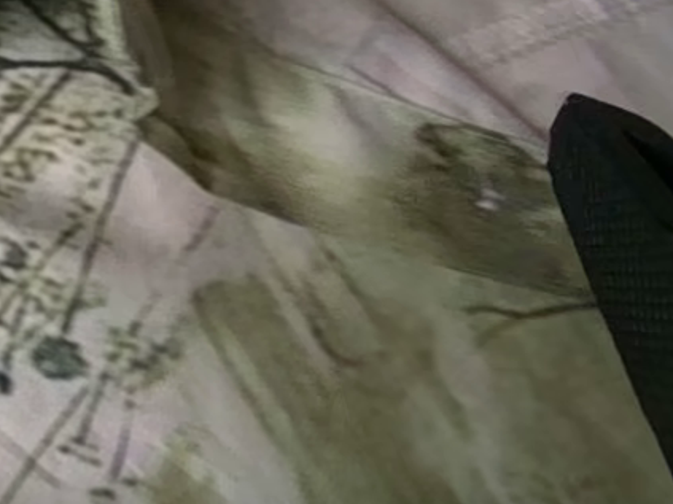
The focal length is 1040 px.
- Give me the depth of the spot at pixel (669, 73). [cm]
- 21.4cm
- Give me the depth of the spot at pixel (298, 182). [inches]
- 7.2in
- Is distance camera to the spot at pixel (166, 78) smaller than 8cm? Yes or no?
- no
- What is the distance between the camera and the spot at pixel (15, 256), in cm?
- 16.5cm
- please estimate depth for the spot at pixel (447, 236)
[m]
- 0.185m
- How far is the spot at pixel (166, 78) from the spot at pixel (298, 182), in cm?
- 2.9cm
